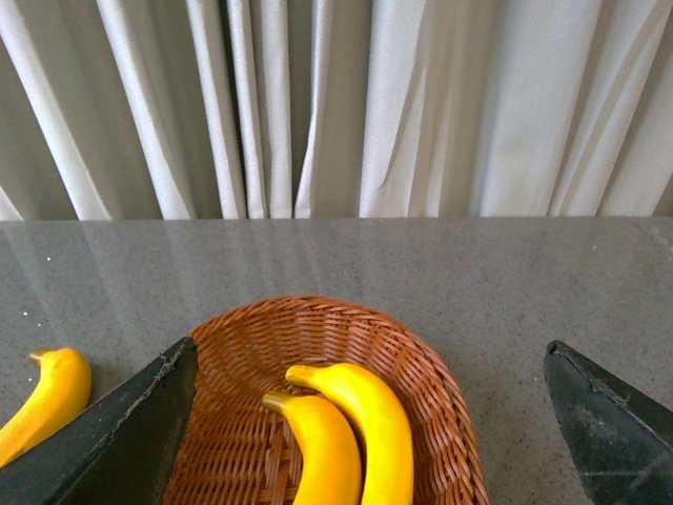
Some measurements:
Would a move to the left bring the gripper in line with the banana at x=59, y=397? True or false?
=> true
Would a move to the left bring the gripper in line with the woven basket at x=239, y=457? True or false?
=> true
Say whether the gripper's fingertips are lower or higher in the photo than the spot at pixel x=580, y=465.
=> higher
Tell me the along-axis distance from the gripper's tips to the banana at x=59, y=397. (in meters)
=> 0.157 m
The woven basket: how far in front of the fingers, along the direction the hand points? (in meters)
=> 0.117 m
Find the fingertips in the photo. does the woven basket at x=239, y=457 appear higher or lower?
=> lower
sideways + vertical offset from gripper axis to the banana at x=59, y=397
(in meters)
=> 0.233 m to the left, 0.196 m down
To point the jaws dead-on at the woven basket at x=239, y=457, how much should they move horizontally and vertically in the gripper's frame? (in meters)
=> 0.081 m to the left, 0.213 m down
